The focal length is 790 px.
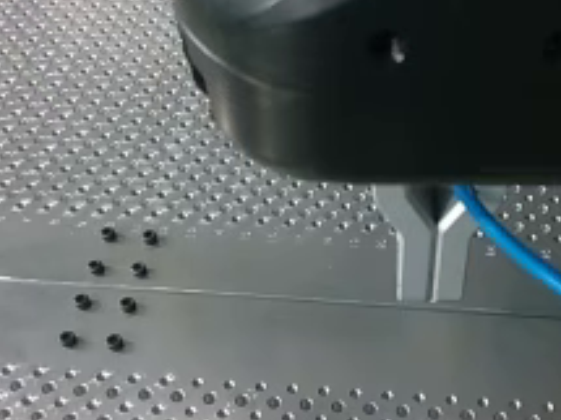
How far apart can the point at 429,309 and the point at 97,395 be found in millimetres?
219

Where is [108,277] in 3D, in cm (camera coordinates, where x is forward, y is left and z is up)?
(56.7, 11.8, -4.7)

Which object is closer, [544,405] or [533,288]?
[544,405]

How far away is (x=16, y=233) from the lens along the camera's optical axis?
1.972ft

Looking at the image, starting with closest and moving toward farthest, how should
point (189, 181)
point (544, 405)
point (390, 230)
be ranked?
point (544, 405), point (390, 230), point (189, 181)

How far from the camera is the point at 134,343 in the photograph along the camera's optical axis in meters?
0.53

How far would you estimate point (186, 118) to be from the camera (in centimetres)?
67.9

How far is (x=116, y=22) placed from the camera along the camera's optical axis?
0.78 meters

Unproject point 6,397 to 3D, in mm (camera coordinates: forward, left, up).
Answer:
(507, 167, -116)

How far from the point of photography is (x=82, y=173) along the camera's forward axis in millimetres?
640

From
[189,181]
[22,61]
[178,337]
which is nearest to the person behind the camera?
[178,337]

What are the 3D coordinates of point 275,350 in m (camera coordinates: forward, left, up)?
(0.516, 0.003, -0.092)

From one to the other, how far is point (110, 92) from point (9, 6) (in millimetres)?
174

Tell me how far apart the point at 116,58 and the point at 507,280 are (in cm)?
40.6

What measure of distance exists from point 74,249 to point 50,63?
0.738 ft

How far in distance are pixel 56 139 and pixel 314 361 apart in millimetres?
300

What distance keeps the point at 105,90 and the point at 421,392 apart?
0.39 metres

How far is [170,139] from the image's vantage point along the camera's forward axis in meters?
0.66

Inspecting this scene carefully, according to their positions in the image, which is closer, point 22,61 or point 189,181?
point 189,181

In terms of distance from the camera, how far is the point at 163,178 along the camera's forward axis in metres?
0.63

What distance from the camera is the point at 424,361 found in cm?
50.2

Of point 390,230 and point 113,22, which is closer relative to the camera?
point 390,230

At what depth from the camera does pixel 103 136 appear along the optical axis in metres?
0.67
